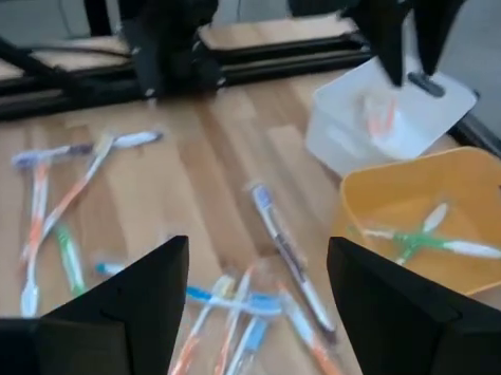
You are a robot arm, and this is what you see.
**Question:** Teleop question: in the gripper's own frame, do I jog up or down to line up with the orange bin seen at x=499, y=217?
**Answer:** down

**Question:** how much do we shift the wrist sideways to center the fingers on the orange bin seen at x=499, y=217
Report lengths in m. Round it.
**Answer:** 0.29m to the right

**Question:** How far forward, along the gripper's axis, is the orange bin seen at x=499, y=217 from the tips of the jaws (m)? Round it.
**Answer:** roughly 0.25m

